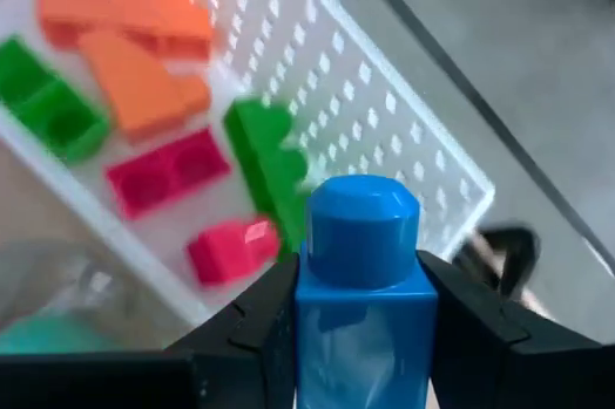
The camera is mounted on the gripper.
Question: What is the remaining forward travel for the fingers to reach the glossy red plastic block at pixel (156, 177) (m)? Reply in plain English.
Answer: The along-axis distance from the fingertips to the glossy red plastic block at pixel (156, 177) works out to 0.111 metres.

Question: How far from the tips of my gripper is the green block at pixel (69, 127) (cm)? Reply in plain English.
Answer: The distance from the fingertips to the green block at pixel (69, 127) is 19.7 centimetres.

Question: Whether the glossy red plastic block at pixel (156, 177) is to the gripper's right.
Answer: No.

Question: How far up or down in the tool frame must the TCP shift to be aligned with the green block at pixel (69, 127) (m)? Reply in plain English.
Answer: The gripper's vertical error to the green block at pixel (69, 127), expressed in its own frame, is 0.024 metres up.

